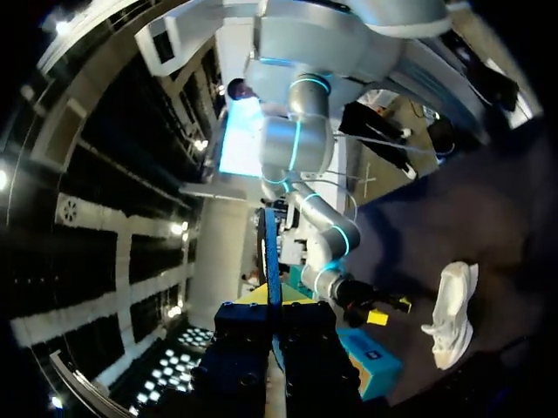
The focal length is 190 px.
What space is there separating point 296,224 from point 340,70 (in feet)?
15.360

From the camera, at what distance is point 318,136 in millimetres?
380

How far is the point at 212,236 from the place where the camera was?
681.8cm

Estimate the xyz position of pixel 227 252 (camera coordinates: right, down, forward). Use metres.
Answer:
(-1.908, 1.528, 6.848)

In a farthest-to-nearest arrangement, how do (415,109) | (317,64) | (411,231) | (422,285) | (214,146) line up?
(214,146)
(415,109)
(411,231)
(422,285)
(317,64)

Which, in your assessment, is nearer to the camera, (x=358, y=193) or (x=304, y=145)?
(x=304, y=145)

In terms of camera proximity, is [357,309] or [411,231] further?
[411,231]

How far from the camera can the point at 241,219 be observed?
6895 millimetres

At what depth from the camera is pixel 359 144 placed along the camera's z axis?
247.5 centimetres

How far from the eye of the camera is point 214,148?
659.7 centimetres

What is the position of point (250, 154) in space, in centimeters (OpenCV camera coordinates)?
(-29.7, -65.4, 196.3)

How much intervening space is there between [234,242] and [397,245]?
670.5 centimetres

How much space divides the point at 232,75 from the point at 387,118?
93.49 inches

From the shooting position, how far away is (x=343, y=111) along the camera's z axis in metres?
1.251

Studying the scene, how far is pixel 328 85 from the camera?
1.441 feet

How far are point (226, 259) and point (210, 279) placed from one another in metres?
1.155

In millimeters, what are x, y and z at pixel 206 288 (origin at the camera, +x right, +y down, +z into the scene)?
(-2921, 3090, 6738)

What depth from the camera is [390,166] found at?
1.692 meters

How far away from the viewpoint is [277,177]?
59.9 centimetres

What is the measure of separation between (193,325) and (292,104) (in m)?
9.062

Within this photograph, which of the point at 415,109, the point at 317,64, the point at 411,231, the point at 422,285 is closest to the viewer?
the point at 317,64

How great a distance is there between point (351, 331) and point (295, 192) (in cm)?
67.2

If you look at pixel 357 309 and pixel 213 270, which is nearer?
pixel 357 309
